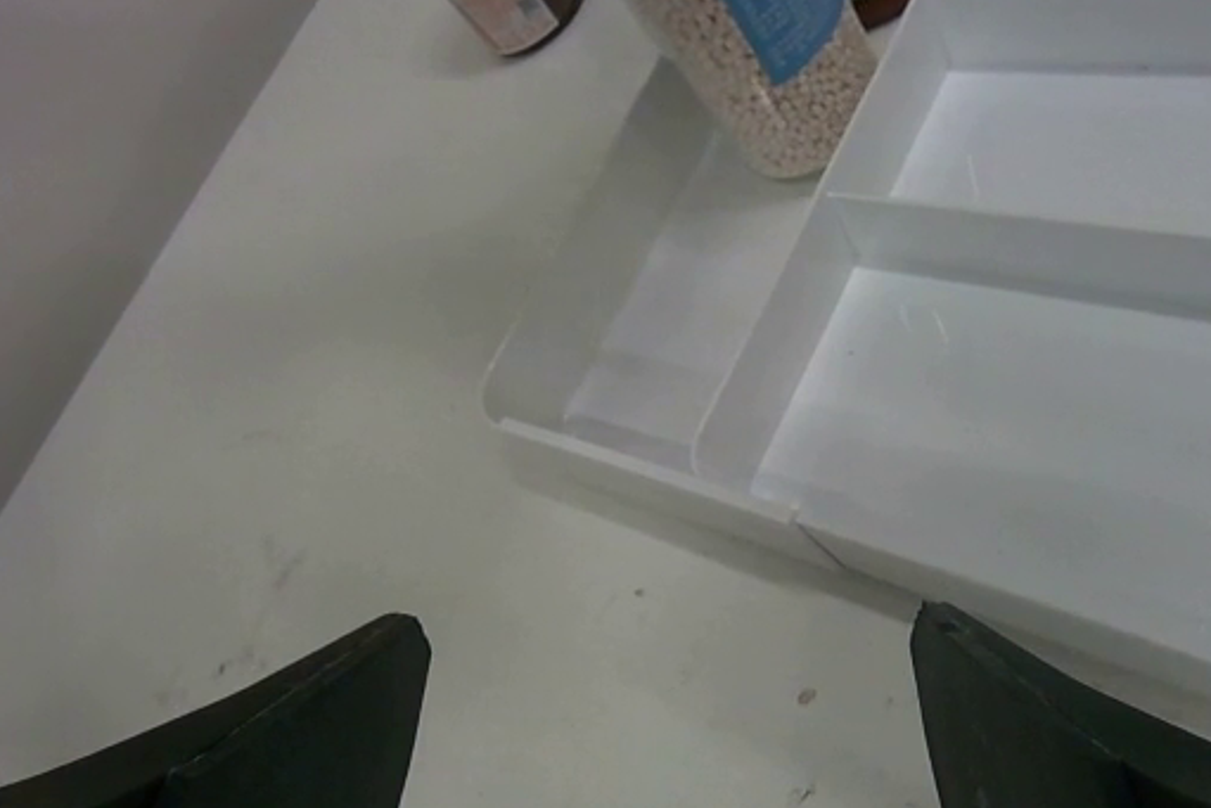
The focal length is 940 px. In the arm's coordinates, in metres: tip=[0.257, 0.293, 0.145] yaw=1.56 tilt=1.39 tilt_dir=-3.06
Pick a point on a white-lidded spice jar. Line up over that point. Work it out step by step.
White-lidded spice jar: pixel (750, 13)
Spot straight below the gripper: (907, 776)
Offset right in the picture ≈ 0.003 m
Offset up in the picture ≈ 0.214 m
Picture right, in the arm's axes = (cos(yaw), sin(yaw)) = (cos(1.56), sin(1.56)) = (0.011, 1.000)
Picture up, in the arm's axes = (-sin(yaw), cos(yaw)) = (-1.000, 0.011)
Move = offset right · picture right + offset up · picture up = 0.003 · (0.011, 1.000) + 0.214 · (-1.000, 0.011) = (-0.214, 0.005) m
New position = tip + move = (0.257, 0.293) + (-0.214, 0.005) = (0.043, 0.298) m
Distance to move = √((-0.214)² + 0.005²) = 0.214 m
Lined up to begin with (within 0.02 m)? 0.214 ≥ 0.02, so no
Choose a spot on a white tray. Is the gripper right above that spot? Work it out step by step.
White tray: pixel (1086, 368)
Spot straight below the gripper: (907, 776)
Offset right in the picture ≈ 0.067 m
Offset up in the picture ≈ 0.104 m
Picture right, in the arm's axes = (cos(yaw), sin(yaw)) = (cos(1.56), sin(1.56)) = (0.011, 1.000)
Picture up, in the arm's axes = (-sin(yaw), cos(yaw)) = (-1.000, 0.011)
Move = offset right · picture right + offset up · picture up = 0.067 · (0.011, 1.000) + 0.104 · (-1.000, 0.011) = (-0.103, 0.068) m
New position = tip + move = (0.257, 0.293) + (-0.103, 0.068) = (0.154, 0.361) m
Distance to move = √((-0.103)² + 0.068²) = 0.123 m
Lined up (within 0.02 m)? 0.123 ≥ 0.02, so no
